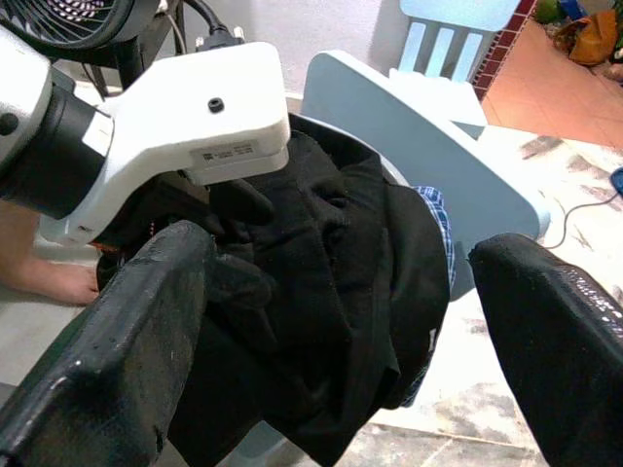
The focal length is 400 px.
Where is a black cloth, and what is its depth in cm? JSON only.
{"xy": [327, 305], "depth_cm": 25.5}
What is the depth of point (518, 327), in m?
0.08
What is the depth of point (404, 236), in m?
0.33
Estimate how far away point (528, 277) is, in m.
0.08
